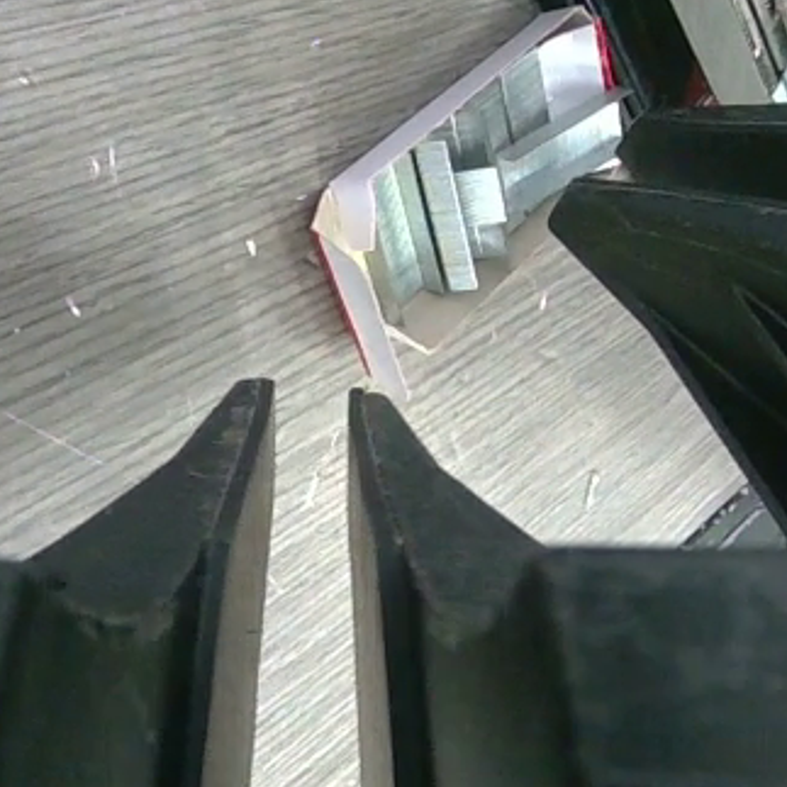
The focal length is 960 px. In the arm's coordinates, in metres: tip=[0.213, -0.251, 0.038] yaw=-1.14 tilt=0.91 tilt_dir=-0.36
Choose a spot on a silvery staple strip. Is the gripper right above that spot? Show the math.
Silvery staple strip: at (451, 242)
Spot straight below the gripper: (207, 357)
Error right in the picture ≈ 0.053 m
Error up in the picture ≈ 0.014 m
Picture right, in the arm's axes = (cos(yaw), sin(yaw)) = (cos(-1.14), sin(-1.14)) = (0.418, -0.909)
Picture up, in the arm's axes = (-sin(yaw), cos(yaw)) = (0.909, 0.418)
Move = error right × picture right + error up × picture up = 0.053 × (0.418, -0.909) + 0.014 × (0.909, 0.418) = (0.035, -0.042) m
New position = tip + move = (0.213, -0.251) + (0.035, -0.042) = (0.248, -0.293) m
Distance to move = √(0.035² + (-0.042)²) = 0.055 m
Lined up (within 0.02 m)? 0.055 ≥ 0.02, so no
